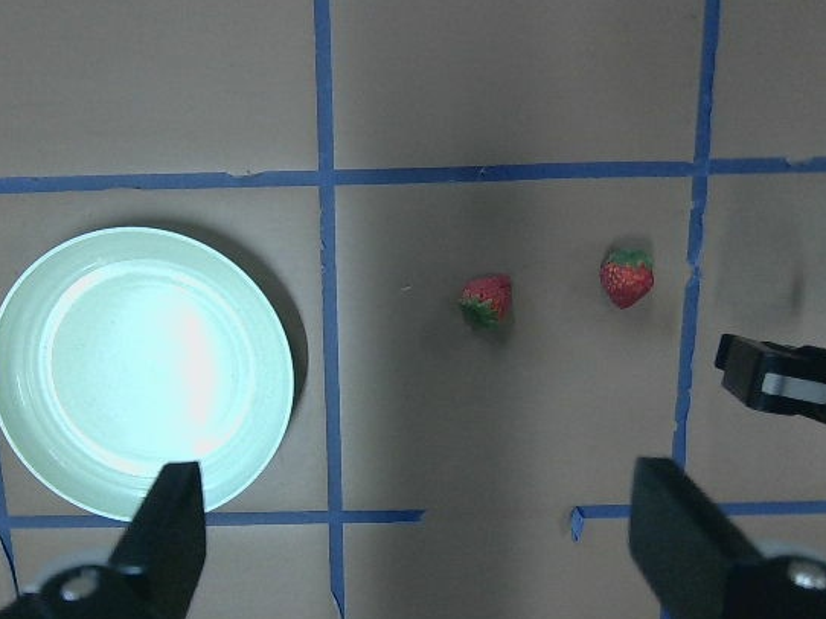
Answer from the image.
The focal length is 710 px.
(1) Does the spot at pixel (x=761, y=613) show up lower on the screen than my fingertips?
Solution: Yes.
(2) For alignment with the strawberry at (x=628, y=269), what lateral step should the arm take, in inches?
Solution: Right: 5.7 inches.
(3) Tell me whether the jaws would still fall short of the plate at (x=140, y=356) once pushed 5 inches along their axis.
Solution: Yes.
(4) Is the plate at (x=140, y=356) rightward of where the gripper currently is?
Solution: No.
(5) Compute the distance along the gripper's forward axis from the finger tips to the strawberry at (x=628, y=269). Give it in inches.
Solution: About 11.3 inches.
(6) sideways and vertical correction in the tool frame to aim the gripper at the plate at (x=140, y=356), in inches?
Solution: Left: 6.6 inches and down: 2.3 inches.
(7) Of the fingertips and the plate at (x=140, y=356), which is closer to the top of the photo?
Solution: The plate at (x=140, y=356).
